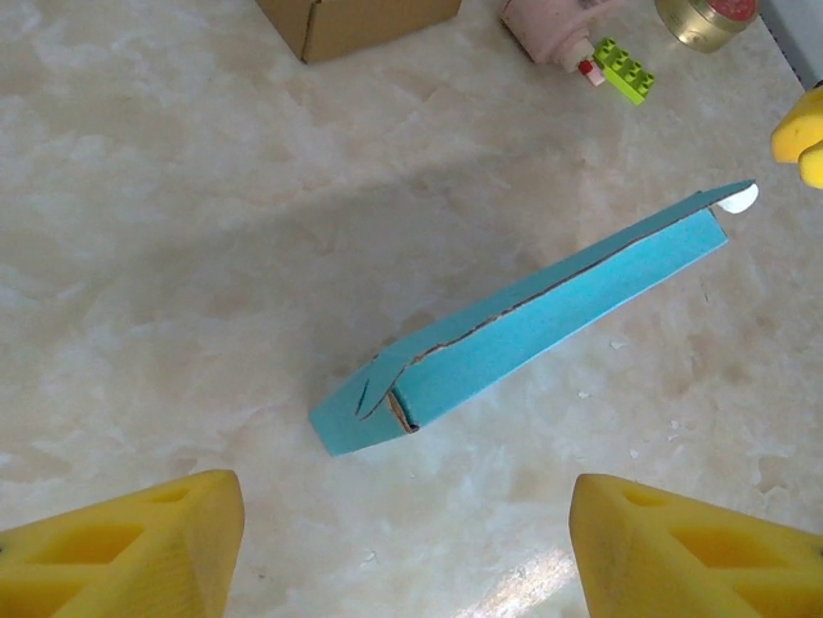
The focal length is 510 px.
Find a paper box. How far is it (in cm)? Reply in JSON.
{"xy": [446, 361], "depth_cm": 17.4}
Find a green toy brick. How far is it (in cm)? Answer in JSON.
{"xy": [624, 71], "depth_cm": 45.7}
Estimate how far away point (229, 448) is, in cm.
26.5
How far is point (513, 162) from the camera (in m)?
0.392
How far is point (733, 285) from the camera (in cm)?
43.9
